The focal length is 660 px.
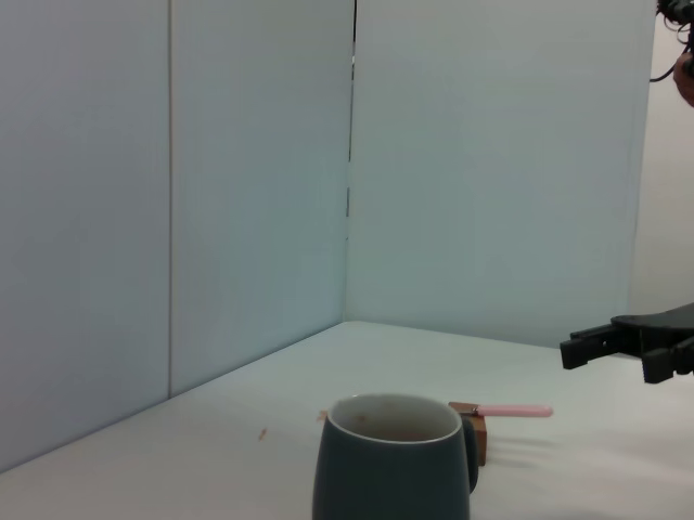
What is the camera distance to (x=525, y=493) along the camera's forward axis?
0.484 meters

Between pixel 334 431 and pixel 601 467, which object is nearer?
pixel 334 431

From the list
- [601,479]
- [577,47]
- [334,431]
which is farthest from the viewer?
[577,47]

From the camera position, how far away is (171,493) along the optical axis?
47.1 cm

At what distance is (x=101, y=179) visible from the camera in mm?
553

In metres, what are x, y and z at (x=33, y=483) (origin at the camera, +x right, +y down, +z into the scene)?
(-0.220, 0.159, 0.479)

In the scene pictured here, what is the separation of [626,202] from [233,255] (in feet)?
1.685

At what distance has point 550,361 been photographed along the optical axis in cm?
82.4

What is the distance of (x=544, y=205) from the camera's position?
90.1cm

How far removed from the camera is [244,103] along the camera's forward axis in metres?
0.732

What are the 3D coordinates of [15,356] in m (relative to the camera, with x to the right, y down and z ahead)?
(-0.239, 0.070, 0.493)

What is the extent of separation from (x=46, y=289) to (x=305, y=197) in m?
0.418

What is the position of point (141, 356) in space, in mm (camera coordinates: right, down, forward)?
(-183, 88, 615)

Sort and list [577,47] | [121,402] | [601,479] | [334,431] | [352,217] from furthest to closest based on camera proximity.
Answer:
[352,217], [577,47], [121,402], [601,479], [334,431]

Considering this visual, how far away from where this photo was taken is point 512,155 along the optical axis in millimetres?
910

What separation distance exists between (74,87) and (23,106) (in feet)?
0.167

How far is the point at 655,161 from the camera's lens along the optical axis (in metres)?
1.629

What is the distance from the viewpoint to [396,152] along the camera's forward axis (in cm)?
96.7

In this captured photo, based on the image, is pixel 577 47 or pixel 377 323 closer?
pixel 577 47

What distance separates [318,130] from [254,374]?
0.346m

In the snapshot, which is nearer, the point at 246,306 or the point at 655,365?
the point at 655,365

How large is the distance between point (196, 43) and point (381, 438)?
0.433 m

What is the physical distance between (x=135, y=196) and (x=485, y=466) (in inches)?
14.78
